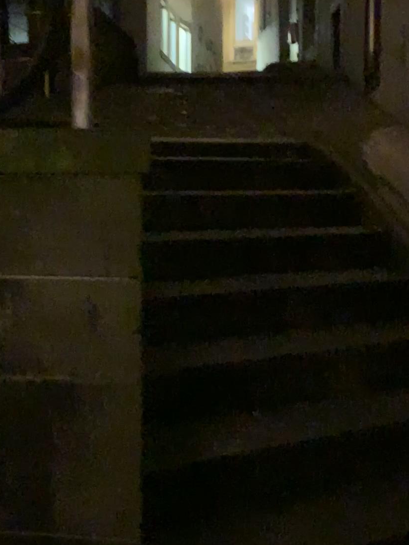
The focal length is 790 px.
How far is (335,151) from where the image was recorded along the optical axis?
4.83 metres

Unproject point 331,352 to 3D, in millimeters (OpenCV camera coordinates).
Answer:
(501, 311, 3184)

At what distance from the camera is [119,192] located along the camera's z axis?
1.74 m

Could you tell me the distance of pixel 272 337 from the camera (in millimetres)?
3159

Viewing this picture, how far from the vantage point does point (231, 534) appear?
2284 mm

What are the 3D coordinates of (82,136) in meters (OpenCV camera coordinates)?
(-0.27, -0.30, 1.73)

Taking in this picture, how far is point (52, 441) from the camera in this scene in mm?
1826

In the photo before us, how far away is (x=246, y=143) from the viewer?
15.5 ft

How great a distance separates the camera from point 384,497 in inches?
101

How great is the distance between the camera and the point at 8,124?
1.75m

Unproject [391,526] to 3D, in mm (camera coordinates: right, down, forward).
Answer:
(541, 735, 2391)

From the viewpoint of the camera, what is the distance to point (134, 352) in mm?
1798
